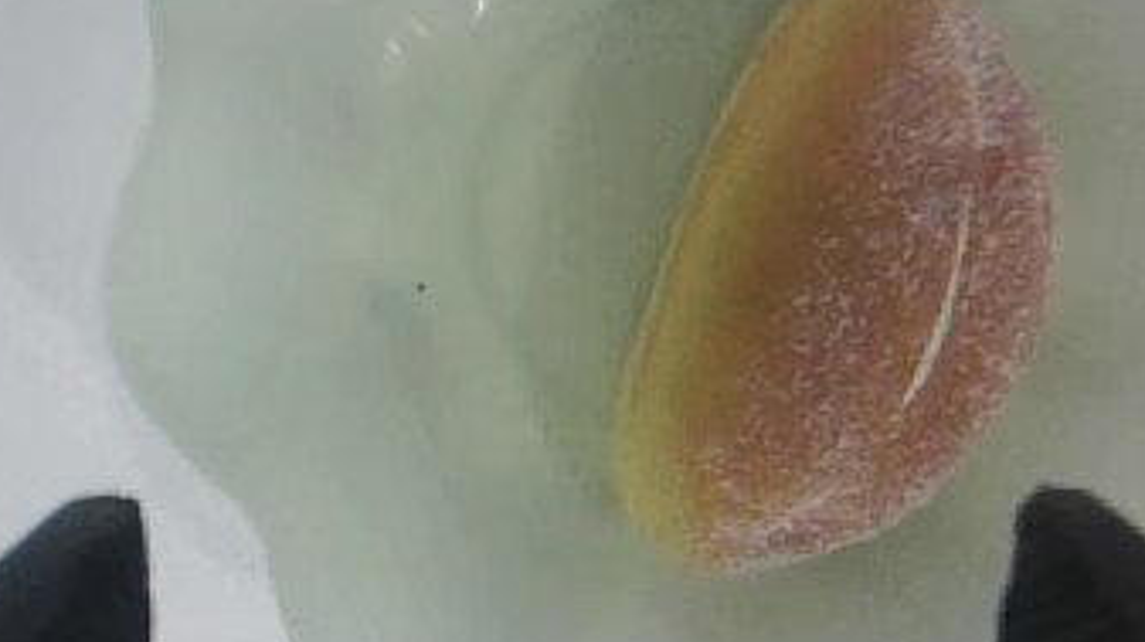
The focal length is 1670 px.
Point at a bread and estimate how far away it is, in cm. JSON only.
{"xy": [851, 266], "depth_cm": 27.2}
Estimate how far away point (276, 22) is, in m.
0.297
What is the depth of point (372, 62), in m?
0.321
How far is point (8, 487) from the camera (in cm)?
32.0
